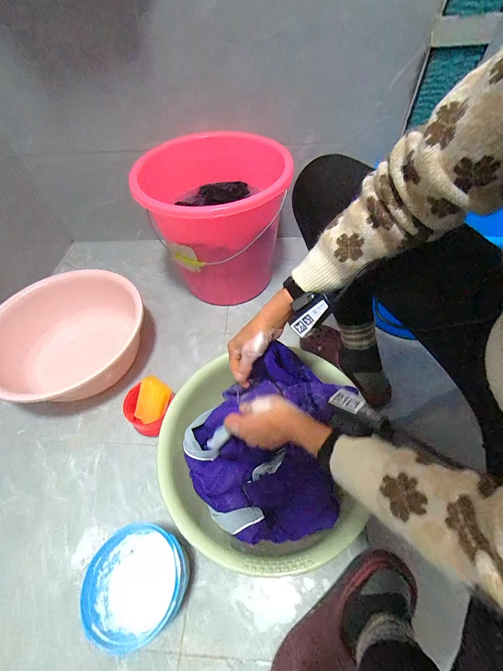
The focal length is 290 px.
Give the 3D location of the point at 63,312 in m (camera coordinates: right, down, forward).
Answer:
(-0.484, -0.060, 0.745)

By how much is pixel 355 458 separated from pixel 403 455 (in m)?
0.043

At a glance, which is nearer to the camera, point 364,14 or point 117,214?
point 364,14

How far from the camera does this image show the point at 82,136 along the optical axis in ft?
2.336

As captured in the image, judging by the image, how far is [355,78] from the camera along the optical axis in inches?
27.93

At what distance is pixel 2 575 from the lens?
491mm

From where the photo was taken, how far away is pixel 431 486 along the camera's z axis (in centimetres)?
22.1

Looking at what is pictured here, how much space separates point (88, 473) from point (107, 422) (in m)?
0.103

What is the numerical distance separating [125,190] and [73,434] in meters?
0.737

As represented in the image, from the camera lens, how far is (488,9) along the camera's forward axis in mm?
537

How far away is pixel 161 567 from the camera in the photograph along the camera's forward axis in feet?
1.583

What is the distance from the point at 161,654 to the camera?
430 mm

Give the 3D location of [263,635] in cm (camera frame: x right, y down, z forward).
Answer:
(1.9, 45.6, 43.4)

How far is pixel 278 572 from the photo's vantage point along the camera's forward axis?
37.3 cm

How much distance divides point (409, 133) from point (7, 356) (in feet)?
2.953

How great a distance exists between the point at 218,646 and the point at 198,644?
3.1cm

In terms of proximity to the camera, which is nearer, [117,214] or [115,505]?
[115,505]

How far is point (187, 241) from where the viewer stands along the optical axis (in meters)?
0.627

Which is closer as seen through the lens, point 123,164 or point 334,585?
point 334,585

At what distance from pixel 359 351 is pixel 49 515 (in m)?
0.668

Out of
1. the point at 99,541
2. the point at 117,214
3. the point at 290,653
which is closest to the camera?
the point at 290,653

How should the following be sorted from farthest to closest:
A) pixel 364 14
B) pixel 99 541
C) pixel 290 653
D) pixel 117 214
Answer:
1. pixel 117 214
2. pixel 364 14
3. pixel 99 541
4. pixel 290 653

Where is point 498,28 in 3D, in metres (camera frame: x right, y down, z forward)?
(0.477, -0.591, 0.552)
